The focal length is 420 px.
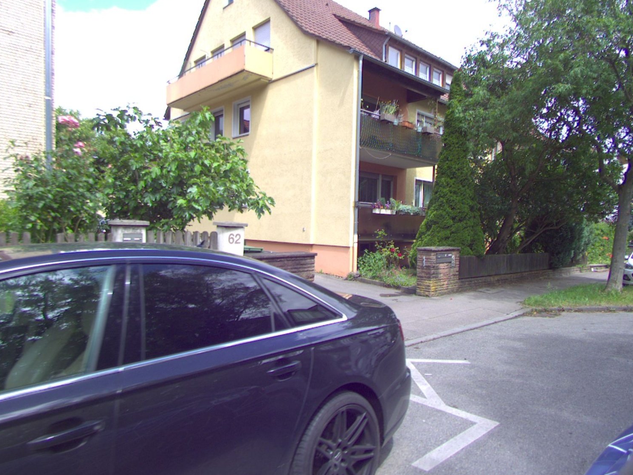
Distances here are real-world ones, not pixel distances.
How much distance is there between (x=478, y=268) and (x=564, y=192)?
18.6ft

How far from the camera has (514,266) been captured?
46.9 ft

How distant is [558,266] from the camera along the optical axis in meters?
16.8

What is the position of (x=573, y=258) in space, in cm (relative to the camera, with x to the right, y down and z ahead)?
(1002, 81, 1734)

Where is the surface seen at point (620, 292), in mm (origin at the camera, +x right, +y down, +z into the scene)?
(7258, 1254, 10720)

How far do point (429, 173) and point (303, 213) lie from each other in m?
7.34

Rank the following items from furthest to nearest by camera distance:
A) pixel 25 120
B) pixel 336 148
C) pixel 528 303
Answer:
pixel 336 148, pixel 528 303, pixel 25 120

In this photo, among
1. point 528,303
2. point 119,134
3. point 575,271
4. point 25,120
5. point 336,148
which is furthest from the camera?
point 575,271

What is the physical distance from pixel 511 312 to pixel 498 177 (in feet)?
25.1

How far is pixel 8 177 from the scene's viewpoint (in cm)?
538

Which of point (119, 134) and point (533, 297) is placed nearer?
point (119, 134)

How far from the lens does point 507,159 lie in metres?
14.6

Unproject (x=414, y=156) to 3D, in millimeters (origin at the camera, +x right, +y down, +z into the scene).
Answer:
(3446, -2753, 15310)

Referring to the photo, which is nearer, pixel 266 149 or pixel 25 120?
pixel 25 120

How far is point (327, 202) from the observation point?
13.6 meters

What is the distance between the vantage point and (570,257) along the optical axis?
668 inches

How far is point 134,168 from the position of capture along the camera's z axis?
897 cm

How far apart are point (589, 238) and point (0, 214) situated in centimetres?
2059

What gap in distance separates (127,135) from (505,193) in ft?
44.9

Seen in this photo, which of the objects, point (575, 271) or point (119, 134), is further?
point (575, 271)

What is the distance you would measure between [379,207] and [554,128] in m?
5.42

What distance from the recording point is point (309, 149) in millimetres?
13904

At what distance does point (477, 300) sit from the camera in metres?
10.1
